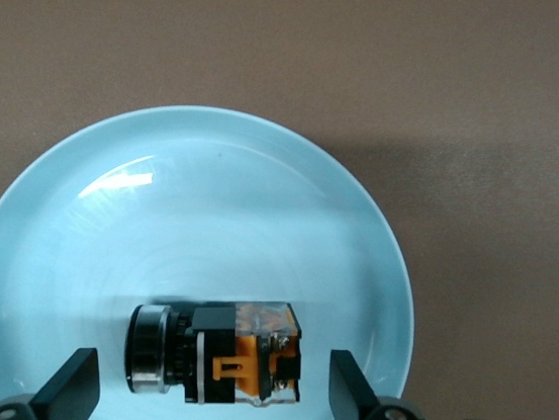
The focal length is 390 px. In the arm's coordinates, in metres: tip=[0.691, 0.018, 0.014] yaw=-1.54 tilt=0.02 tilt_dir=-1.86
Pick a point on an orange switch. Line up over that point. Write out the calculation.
Orange switch: at (216, 362)
Where the gripper would land: (214, 371)
Offset right in the picture ≈ 0.002 m
Offset up in the picture ≈ 0.012 m
Picture right, in the arm's axes = (cos(yaw), sin(yaw)) = (cos(-1.54), sin(-1.54)) = (0.031, -1.000)
Picture up, in the arm's axes = (-sin(yaw), cos(yaw)) = (1.000, 0.031)
Move = offset right × picture right + offset up × picture up = 0.002 × (0.031, -1.000) + 0.012 × (1.000, 0.031) = (0.012, -0.002) m
New position = tip + move = (0.691, 0.018) + (0.012, -0.002) = (0.703, 0.016) m
Distance to move = √(0.012² + (-0.002)²) = 0.012 m
Lined up before moving (within 0.02 m)? 0.012 < 0.02, so yes
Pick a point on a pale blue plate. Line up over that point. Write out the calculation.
Pale blue plate: at (65, 239)
Where the gripper would land: (214, 371)
Offset right in the picture ≈ -0.062 m
Offset up in the picture ≈ 0.056 m
Picture right, in the arm's axes = (cos(yaw), sin(yaw)) = (cos(-1.54), sin(-1.54)) = (0.031, -1.000)
Picture up, in the arm's axes = (-sin(yaw), cos(yaw)) = (1.000, 0.031)
Move = offset right × picture right + offset up × picture up = -0.062 × (0.031, -1.000) + 0.056 × (1.000, 0.031) = (0.054, 0.064) m
New position = tip + move = (0.691, 0.018) + (0.054, 0.064) = (0.745, 0.082) m
Distance to move = √(0.054² + 0.064²) = 0.084 m
Lined up before moving (within 0.02 m)? 0.084 ≥ 0.02, so no
